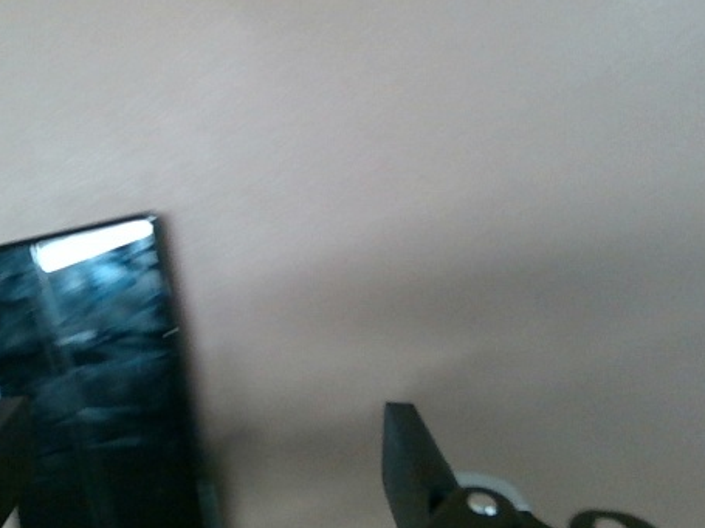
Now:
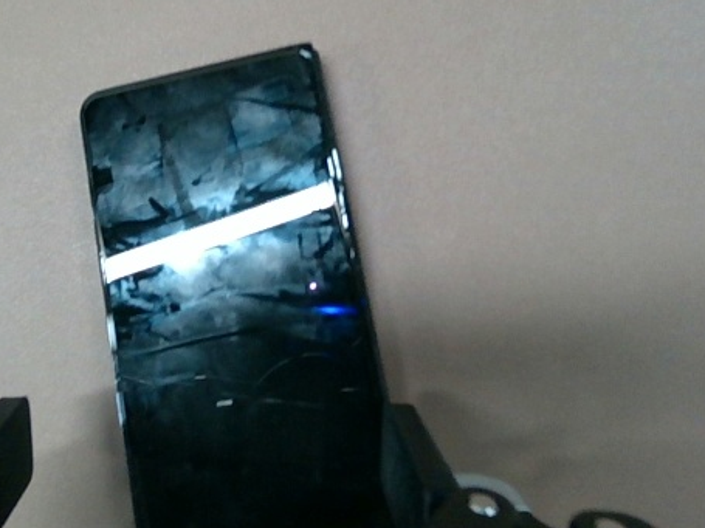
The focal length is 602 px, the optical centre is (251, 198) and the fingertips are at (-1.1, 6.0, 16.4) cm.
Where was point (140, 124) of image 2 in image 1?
[20, 276]
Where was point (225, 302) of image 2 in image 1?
[86, 419]
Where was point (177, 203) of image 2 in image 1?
[49, 341]
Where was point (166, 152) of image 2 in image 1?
[40, 300]
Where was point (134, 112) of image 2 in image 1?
[15, 266]
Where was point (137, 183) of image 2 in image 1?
[19, 324]
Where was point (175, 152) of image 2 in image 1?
[47, 300]
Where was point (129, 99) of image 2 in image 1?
[11, 255]
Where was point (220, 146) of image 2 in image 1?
[82, 296]
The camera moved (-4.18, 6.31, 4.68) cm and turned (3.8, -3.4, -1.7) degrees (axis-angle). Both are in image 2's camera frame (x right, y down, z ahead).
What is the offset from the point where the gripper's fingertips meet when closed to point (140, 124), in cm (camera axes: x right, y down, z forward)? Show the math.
In image 1: (20, 276)
Lens distortion: small
With the camera's turn undone = (20, 276) rotated by (-3.8, 3.4, 1.7) degrees = (55, 309)
Shift in y = 309 - 124 = 185 px
Pixels from centre = 309 - 198 = 111 px
Depth = (focal length × move down - pixels from centre × move ahead) / shift = (602 × 6.31 - 111 × 4.68) / 185 = (3798.62 - 519.48) / 185 = 3279.14 / 185 = 17.7 cm
Right of the camera = (x - centre x) × depth / focal length = (140 - 251) × 17.7 / 602 = -3.3 cm
Down from the camera = (y - centre y) × depth / focal length = (124 - 198) × 17.7 / 602 = -2.2 cm
From the fingertips = (right, down, depth) - fingertips = (-3.3, -2.2, 17.7) - (-1.1, 6.0, 16.4) = (-2.2, -8.2, 1.3) cm
Is that point where the fingertips would close? no
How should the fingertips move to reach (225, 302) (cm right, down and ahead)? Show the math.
In image 1: (86, 419)
Lens distortion: small
With the camera's turn undone = (86, 419) rotated by (-3.8, 3.4, 1.7) degrees = (113, 457)
Shift in y = 457 - 302 = 155 px
Pixels from centre = 457 - 198 = 259 px
Depth = (focal length × move down - pixels from centre × move ahead) / shift = (602 × 6.31 - 259 × 4.68) / 155 = (3798.62 - 1212.12) / 155 = 2586.5 / 155 = 16.7 cm
Right of the camera = (x - centre x) × depth / focal length = (225 - 251) × 16.7 / 602 = -0.7 cm
Down from the camera = (y - centre y) × depth / focal length = (302 - 198) × 16.7 / 602 = 2.9 cm
From the fingertips = (right, down, depth) - fingertips = (-0.7, 2.9, 16.7) - (-1.1, 6.0, 16.4) = (0.4, -3.1, 0.3) cm
Is that point where the fingertips would close? no
